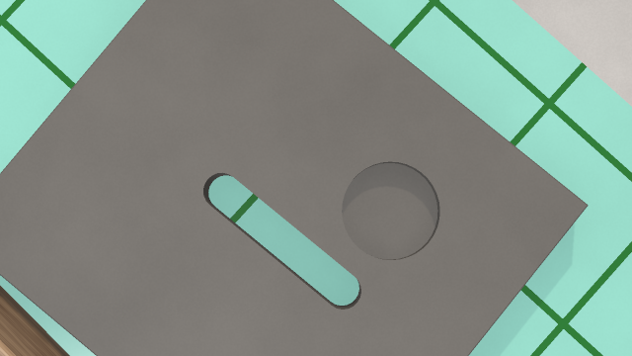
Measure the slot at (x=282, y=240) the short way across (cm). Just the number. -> 1.3
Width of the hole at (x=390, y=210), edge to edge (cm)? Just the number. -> 3.5
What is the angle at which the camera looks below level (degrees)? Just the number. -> 86
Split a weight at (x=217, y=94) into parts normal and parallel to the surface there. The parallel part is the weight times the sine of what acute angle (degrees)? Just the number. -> 0
